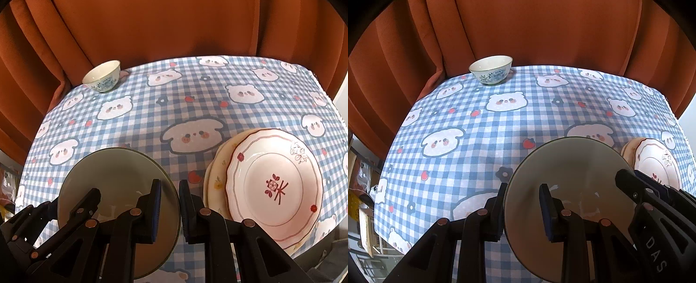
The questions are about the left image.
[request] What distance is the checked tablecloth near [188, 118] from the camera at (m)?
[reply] 0.294 m
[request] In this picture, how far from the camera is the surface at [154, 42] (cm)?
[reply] 38.9 cm
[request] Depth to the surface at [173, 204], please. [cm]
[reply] 10.8 cm
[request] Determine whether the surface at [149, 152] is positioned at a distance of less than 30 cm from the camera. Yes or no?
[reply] yes
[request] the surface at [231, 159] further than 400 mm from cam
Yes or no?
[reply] no
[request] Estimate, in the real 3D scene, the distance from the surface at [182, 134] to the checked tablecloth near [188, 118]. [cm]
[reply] 4.2 cm
